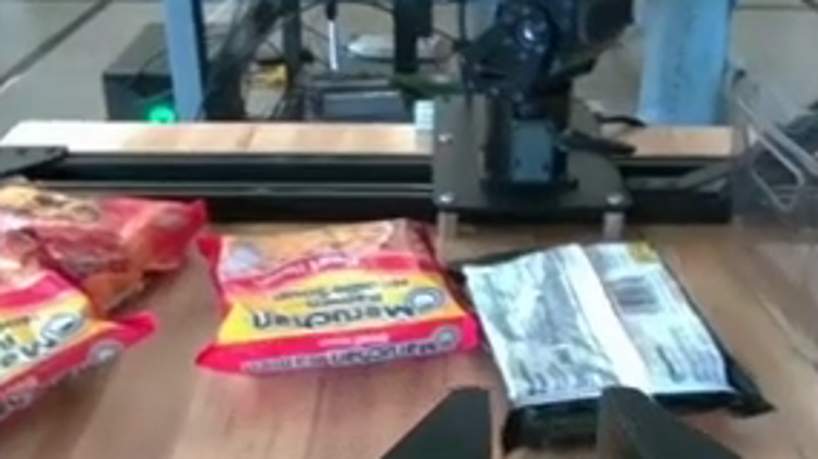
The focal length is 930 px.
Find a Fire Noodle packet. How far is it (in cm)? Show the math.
Position in the image: (334, 294)
Edges: (223, 306), (449, 286)
Size in pixels = sqrt((449 - 223)**2 + (306 - 286)**2) = 227 px
Physical size ~ 11.5 cm
Depth = focal length * physical size / size in pixels = 930 * 11.5 / 227 = 47.1 cm
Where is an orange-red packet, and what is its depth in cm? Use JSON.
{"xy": [1, 316], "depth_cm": 42.2}
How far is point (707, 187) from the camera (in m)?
0.625
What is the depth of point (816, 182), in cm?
45.4
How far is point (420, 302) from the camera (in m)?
0.473
